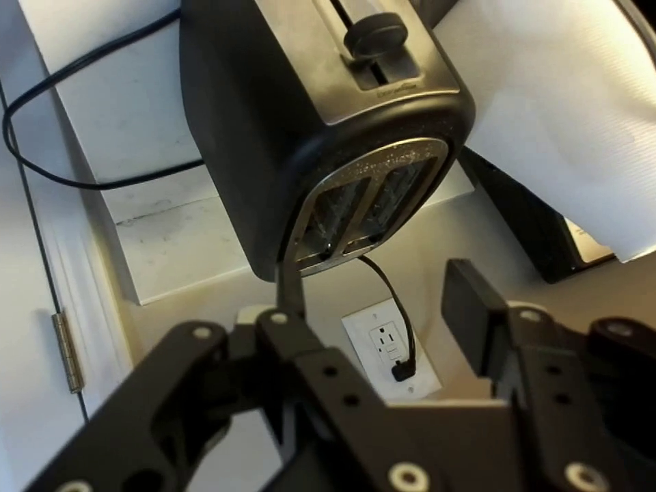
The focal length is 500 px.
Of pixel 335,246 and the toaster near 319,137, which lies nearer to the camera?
The toaster near 319,137.
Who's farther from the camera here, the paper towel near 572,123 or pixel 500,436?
The paper towel near 572,123.
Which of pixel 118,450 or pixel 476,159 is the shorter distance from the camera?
Pixel 118,450.
